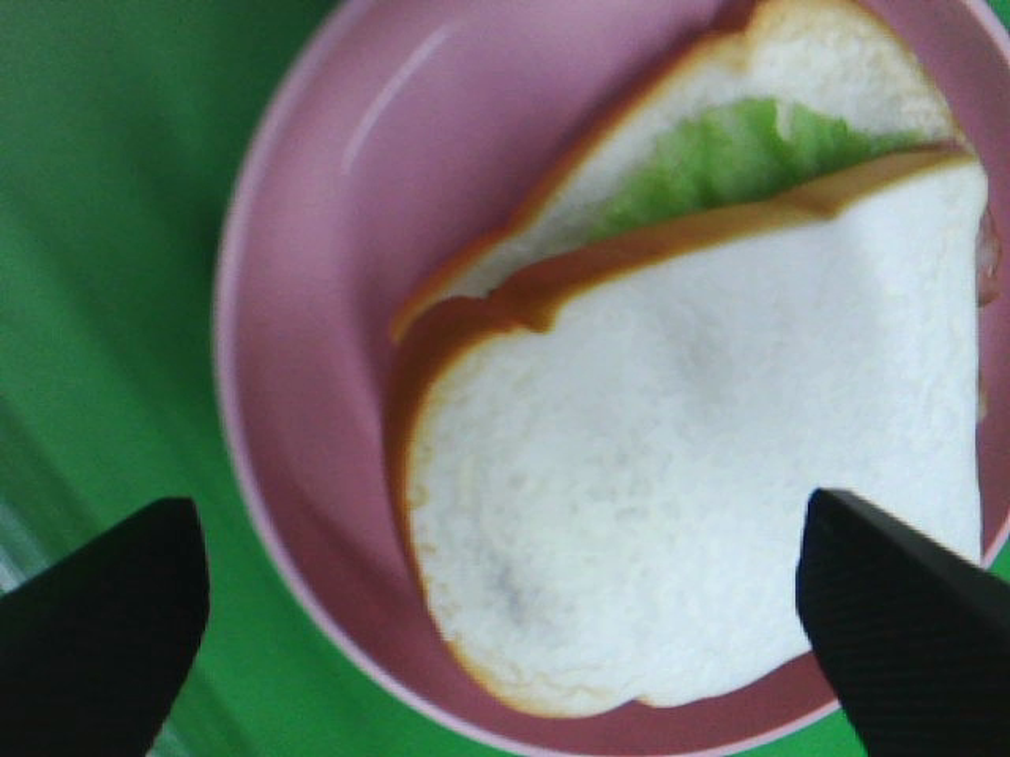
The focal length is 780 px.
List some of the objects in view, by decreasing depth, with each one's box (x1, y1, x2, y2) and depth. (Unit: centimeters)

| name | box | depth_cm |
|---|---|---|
| pink plate | [216, 0, 1010, 755] | 17.4 |
| white bread sandwich | [393, 0, 964, 337] | 17.0 |
| white bread sandwich | [385, 148, 986, 718] | 16.2 |

